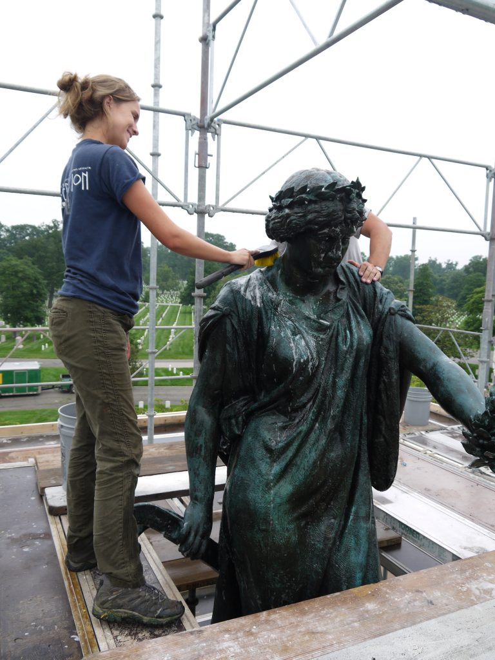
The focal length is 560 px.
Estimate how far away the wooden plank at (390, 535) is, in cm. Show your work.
Opposite edges: (379, 522), (379, 548)
Real size ≈ 16.7 cm
Apparent size = 548 - 522 = 26 px
Depth = focal length × real size / apparent size = 560 × 16.7 / 26 = 359.7 cm
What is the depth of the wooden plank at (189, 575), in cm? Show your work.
Opposite edges: (172, 580), (215, 571)
Real size ≈ 23.9 cm
Apparent size = √((215 - 172)² + (580 - 571)²) = 44 px
Depth = focal length × real size / apparent size = 560 × 23.9 / 44 = 304.2 cm
